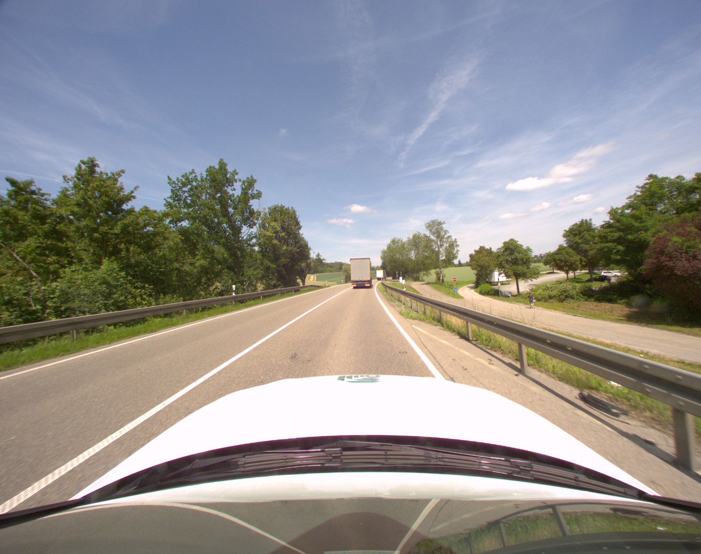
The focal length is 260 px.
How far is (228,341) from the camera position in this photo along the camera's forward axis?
6.56 metres

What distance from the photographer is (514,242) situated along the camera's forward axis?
1487 inches

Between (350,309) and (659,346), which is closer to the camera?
(350,309)

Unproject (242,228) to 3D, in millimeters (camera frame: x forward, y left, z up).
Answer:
(24402, 10491, 4312)

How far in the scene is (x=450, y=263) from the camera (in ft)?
210

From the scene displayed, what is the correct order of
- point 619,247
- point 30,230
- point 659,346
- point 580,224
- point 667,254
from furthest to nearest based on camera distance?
point 580,224
point 619,247
point 667,254
point 659,346
point 30,230

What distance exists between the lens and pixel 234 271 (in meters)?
23.0

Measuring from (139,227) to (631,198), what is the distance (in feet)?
163

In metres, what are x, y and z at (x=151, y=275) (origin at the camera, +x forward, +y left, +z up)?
(12.83, 9.96, 0.01)

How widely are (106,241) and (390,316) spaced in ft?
43.4

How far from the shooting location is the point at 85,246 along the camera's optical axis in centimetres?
1213

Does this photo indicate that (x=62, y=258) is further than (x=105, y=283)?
Yes

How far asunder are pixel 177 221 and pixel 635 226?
4152 centimetres

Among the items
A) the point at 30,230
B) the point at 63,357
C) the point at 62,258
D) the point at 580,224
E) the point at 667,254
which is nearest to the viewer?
the point at 63,357

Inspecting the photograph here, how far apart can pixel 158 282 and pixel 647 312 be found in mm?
33602

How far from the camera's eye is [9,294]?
7.52m

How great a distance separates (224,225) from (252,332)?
16.5 metres

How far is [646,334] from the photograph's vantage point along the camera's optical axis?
16.8m

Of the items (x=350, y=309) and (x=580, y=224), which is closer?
(x=350, y=309)

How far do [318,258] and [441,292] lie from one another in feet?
98.1

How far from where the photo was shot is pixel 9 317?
7.48 meters

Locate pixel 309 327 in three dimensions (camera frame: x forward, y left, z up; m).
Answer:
(8.15, 1.42, -1.60)

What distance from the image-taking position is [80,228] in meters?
11.1
